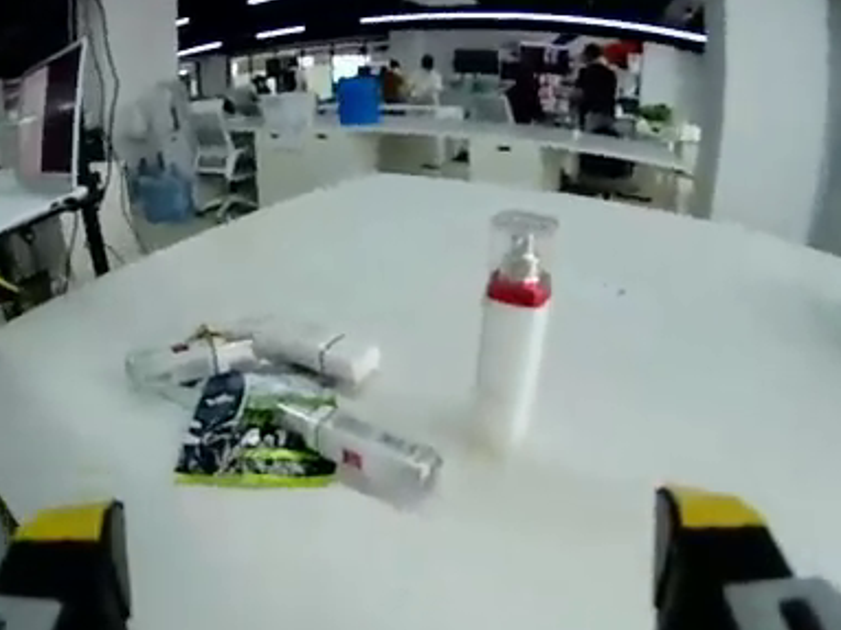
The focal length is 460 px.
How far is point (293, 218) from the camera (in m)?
0.866
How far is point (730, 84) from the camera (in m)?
1.760
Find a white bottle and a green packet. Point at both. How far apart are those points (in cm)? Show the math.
White bottle: pixel (517, 288), depth ≈ 26.1 cm
Green packet: pixel (240, 446), depth ≈ 30.8 cm
Difference in the image plane ≈ 21.4 cm
Depth difference = 30.8 - 26.1 = 4.7 cm
Distance = √(difference in the image plane² + depth difference²) = √(21.4² + 4.7²) = 21.9 cm
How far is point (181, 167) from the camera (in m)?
3.444
